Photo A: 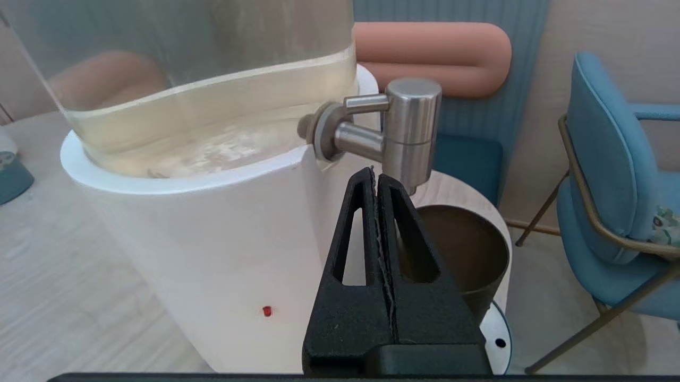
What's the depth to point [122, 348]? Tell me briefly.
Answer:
398 millimetres from the camera.
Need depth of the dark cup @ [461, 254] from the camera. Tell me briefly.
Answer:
Roughly 276 millimetres from the viewpoint.
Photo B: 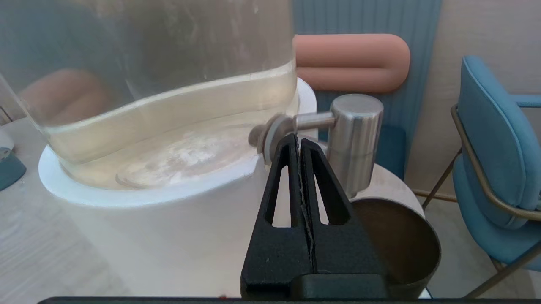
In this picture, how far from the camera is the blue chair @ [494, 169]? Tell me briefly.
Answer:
Close to 622 millimetres.
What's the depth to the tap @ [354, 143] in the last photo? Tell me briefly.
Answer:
That's 160 millimetres.
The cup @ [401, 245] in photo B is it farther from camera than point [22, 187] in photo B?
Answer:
nope
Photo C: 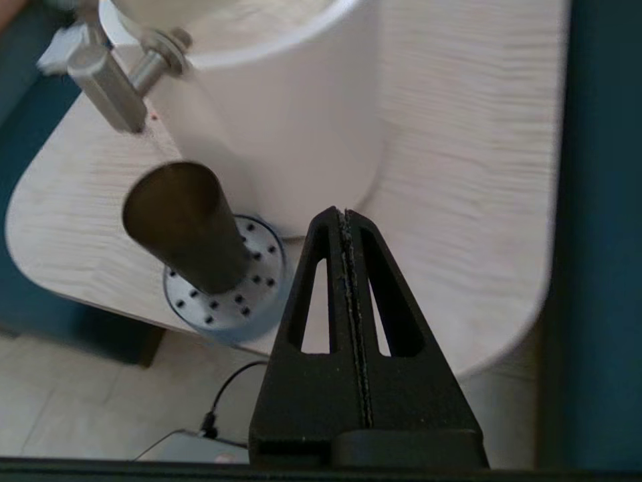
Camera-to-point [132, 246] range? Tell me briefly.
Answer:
It's roughly 484 millimetres from the lens.
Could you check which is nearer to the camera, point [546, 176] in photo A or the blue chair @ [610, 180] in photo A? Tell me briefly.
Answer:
The blue chair @ [610, 180] in photo A is closest.
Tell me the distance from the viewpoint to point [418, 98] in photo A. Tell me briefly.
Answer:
Point [418, 98] in photo A sits about 172 millimetres away.
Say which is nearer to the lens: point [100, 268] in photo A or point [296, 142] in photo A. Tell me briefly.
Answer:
Going with point [296, 142] in photo A.
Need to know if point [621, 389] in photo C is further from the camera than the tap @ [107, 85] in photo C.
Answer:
yep
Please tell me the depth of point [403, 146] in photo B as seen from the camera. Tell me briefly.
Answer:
It's 1070 millimetres away.
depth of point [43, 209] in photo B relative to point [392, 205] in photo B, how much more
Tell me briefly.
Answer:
About 348 millimetres further away.
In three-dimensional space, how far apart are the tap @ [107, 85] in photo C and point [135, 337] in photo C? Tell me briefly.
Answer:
That's roughly 898 millimetres.
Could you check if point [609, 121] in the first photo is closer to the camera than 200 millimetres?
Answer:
nope
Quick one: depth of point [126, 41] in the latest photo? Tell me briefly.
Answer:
Around 273 millimetres.
